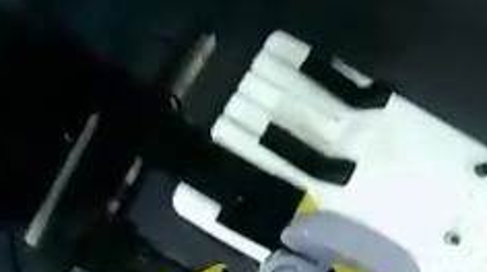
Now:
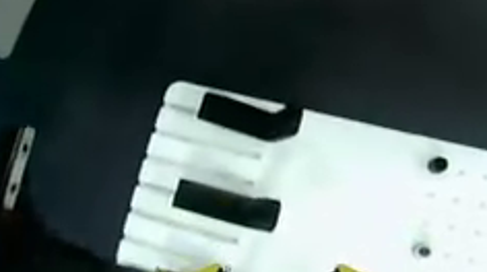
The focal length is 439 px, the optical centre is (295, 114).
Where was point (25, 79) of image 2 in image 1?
out of view
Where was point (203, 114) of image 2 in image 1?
[304, 68]
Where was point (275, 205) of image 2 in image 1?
[350, 164]
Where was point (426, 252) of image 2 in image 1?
[455, 241]
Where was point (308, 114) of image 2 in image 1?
[394, 94]
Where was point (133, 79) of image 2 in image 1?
[237, 19]
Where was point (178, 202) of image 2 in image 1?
[264, 141]
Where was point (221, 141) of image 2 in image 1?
[310, 97]
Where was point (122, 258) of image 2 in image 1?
hidden
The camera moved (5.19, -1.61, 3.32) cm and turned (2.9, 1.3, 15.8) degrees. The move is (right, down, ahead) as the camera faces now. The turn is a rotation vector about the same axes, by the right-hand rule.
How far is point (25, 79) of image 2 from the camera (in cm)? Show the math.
In image 1: out of view, so can't triangulate
Depth ≈ 31.9 cm
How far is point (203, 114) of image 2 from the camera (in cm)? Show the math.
In image 1: (304, 68)
Lens distortion: small
With the camera's turn undone = (304, 68) rotated by (-2.9, -1.3, -15.8) degrees = (284, 91)
Shift in x = 284 − 203 = 81 px
Pixels from centre = 284 − 295 = -11 px
Depth = (focal length × move right − pixels from centre × move ahead) ÷ shift = (439 × 5.19 − (-11) × 3.32) ÷ 81 = (2278.41 − (-36.52)) ÷ 81 = 2314.93 ÷ 81 = 28.6 cm
